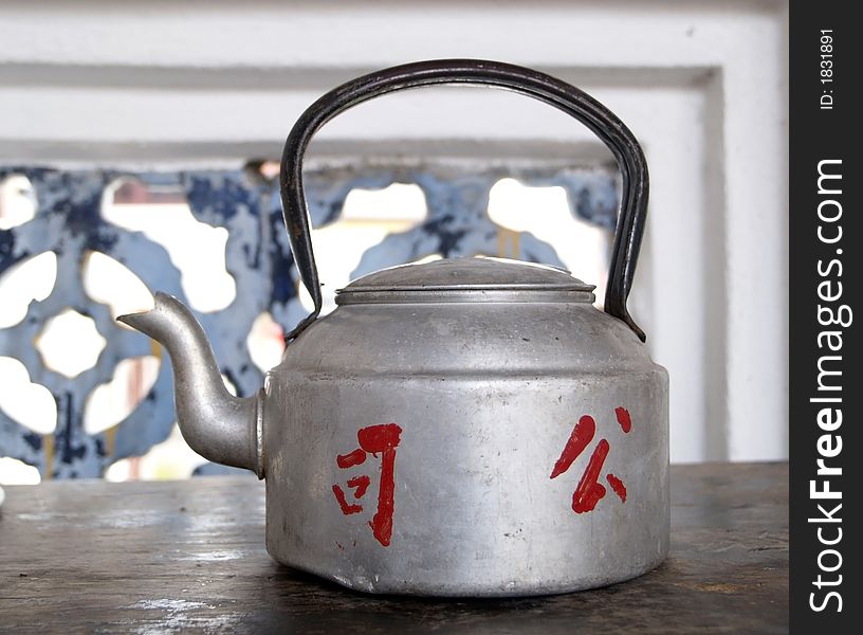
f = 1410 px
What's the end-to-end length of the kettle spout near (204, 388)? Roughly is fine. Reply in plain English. Best guess, 119mm.
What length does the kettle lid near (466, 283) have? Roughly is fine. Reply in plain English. It comes to about 136mm.
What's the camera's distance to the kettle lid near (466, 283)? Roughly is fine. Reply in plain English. It's about 744mm away.
